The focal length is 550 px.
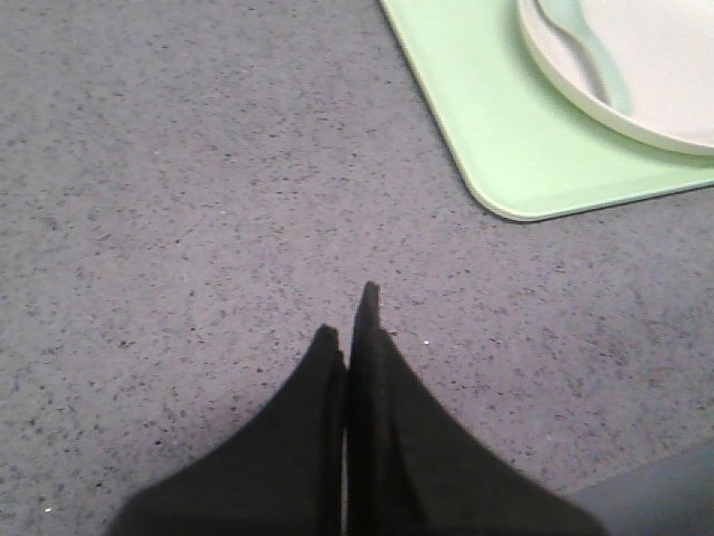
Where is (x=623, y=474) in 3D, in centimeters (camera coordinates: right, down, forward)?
(13.1, 11.4, 27.2)

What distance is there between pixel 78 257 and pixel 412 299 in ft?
0.587

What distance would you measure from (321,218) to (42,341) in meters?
0.155

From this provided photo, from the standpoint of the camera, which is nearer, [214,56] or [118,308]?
[118,308]

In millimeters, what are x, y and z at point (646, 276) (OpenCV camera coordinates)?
(174, 20, 333)

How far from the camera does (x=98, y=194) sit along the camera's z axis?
309mm

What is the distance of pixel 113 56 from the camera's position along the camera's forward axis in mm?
360

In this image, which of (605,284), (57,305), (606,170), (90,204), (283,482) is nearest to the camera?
(283,482)

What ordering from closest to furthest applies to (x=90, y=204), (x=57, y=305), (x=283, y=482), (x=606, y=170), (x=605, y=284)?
(x=283, y=482) → (x=57, y=305) → (x=90, y=204) → (x=605, y=284) → (x=606, y=170)

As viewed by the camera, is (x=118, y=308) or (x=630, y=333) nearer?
(x=118, y=308)

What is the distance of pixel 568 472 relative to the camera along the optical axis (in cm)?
26.9

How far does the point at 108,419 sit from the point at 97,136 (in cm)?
16.7

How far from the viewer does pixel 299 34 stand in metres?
0.395

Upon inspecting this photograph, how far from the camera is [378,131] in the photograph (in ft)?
1.183

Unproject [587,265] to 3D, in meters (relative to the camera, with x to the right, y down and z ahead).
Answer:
(0.138, 0.013, 0.331)

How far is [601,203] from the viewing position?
345mm

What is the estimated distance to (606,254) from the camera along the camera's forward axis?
337 millimetres

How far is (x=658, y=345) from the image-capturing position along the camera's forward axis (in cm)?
31.1

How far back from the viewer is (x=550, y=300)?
0.315 metres

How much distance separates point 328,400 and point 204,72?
321mm

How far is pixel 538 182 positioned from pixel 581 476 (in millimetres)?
175

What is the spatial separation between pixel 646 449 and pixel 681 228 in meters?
0.149
